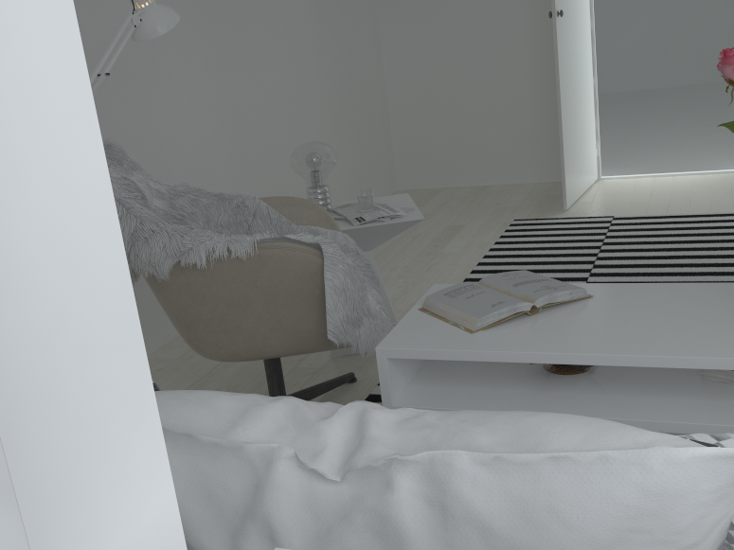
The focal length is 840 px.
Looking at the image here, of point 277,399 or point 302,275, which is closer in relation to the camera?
point 277,399

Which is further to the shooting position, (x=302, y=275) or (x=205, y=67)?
(x=205, y=67)

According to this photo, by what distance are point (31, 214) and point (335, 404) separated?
534 millimetres

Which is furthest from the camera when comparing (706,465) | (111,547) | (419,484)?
(419,484)

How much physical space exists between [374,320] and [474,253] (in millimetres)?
2133

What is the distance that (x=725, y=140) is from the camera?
6.62 metres

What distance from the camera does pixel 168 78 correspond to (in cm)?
364

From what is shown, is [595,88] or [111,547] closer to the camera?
[111,547]

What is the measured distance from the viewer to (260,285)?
7.42 ft

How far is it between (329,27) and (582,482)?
16.2ft

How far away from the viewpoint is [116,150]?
248 centimetres

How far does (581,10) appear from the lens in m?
5.26

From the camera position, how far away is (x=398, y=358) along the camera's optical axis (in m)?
1.83

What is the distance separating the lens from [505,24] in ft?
18.7

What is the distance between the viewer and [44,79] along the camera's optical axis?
29 cm

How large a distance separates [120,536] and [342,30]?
534 centimetres

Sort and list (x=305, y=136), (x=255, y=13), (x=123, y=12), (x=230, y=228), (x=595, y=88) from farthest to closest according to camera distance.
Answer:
(x=595, y=88), (x=305, y=136), (x=255, y=13), (x=123, y=12), (x=230, y=228)

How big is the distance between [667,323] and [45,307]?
65.3 inches

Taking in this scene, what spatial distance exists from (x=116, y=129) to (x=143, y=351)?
10.4 ft

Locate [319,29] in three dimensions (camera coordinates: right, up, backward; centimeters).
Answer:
(-29, 149, -508)

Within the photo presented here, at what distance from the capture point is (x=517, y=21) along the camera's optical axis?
5.67 meters

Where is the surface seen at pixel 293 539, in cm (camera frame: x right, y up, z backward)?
(-6, -22, -69)

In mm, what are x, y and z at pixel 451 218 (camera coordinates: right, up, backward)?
(520, 352, -5228)
